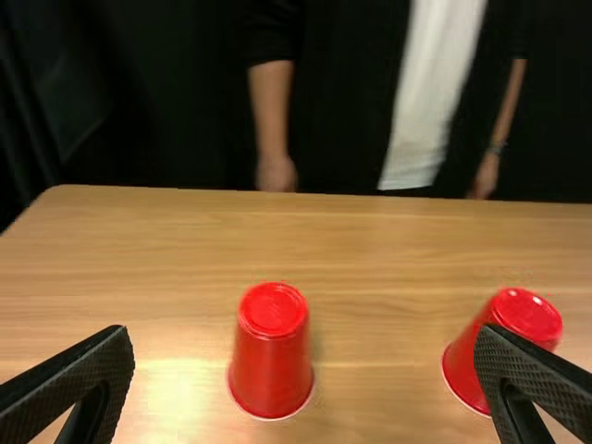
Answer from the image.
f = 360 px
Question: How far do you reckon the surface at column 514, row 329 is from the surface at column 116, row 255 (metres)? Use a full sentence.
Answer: The straight-line distance between the surface at column 514, row 329 and the surface at column 116, row 255 is 0.495 metres.

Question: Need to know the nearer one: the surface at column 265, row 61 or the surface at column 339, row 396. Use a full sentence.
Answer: Between the surface at column 265, row 61 and the surface at column 339, row 396, the lens is nearest to the surface at column 339, row 396.

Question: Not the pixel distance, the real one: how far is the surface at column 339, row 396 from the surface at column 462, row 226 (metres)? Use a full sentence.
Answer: The vector from the surface at column 339, row 396 to the surface at column 462, row 226 has a length of 0.393 metres.

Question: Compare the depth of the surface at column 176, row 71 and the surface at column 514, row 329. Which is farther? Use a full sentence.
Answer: Comparing the surface at column 514, row 329 and the surface at column 176, row 71, the more distant object is the surface at column 176, row 71.

